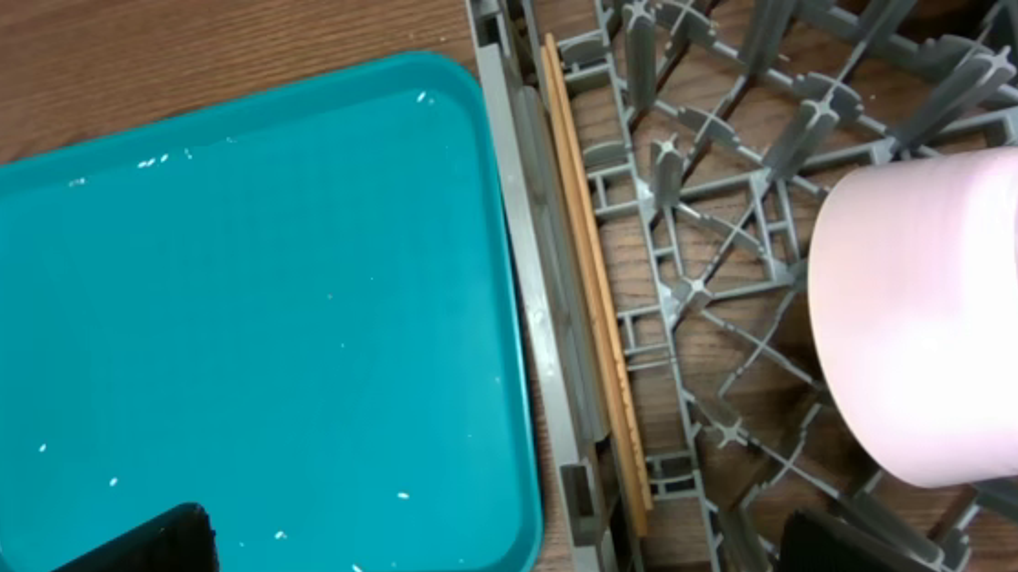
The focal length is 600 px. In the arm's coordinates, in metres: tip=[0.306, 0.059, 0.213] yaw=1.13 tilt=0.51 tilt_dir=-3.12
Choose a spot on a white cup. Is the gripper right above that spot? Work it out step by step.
White cup: at (958, 311)
Spot straight below the gripper: (578, 434)
Offset right in the image ≈ 0.111 m
Offset up in the image ≈ 0.043 m
Image right, in the arm's axes = (cos(yaw), sin(yaw)) = (cos(1.13), sin(1.13)) = (0.427, 0.904)
Image up, in the arm's axes = (-sin(yaw), cos(yaw)) = (-0.904, 0.427)
Move = offset right × image right + offset up × image up = 0.111 × (0.427, 0.904) + 0.043 × (-0.904, 0.427) = (0.009, 0.119) m
Goal = tip + move = (0.306, 0.059) + (0.009, 0.119) = (0.315, 0.178) m
Length of the move = √(0.009² + 0.119²) = 0.119 m
Lined up (within 0.02 m)? 0.119 ≥ 0.02, so no
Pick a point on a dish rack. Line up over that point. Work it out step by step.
Dish rack: at (721, 275)
Spot straight below the gripper: (578, 434)
Offset right in the image ≈ 0.060 m
Offset up in the image ≈ 0.067 m
Image right, in the arm's axes = (cos(yaw), sin(yaw)) = (cos(1.13), sin(1.13)) = (0.427, 0.904)
Image up, in the arm's axes = (-sin(yaw), cos(yaw)) = (-0.904, 0.427)
Move = offset right × image right + offset up × image up = 0.060 × (0.427, 0.904) + 0.067 × (-0.904, 0.427) = (-0.035, 0.083) m
Goal = tip + move = (0.306, 0.059) + (-0.035, 0.083) = (0.271, 0.142) m
Length of the move = √((-0.035)² + 0.083²) = 0.090 m
Already lined up (within 0.02 m)? 0.090 ≥ 0.02, so no
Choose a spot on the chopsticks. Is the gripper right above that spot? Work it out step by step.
Chopsticks: at (593, 311)
Spot straight below the gripper: (578, 434)
Offset right in the image ≈ 0.000 m
Offset up in the image ≈ 0.047 m
Image right, in the arm's axes = (cos(yaw), sin(yaw)) = (cos(1.13), sin(1.13)) = (0.427, 0.904)
Image up, in the arm's axes = (-sin(yaw), cos(yaw)) = (-0.904, 0.427)
Move = offset right × image right + offset up × image up = 0.000 × (0.427, 0.904) + 0.047 × (-0.904, 0.427) = (-0.042, 0.020) m
Goal = tip + move = (0.306, 0.059) + (-0.042, 0.020) = (0.264, 0.079) m
Length of the move = √((-0.042)² + 0.020²) = 0.047 m
Lined up (within 0.02 m)? 0.047 ≥ 0.02, so no
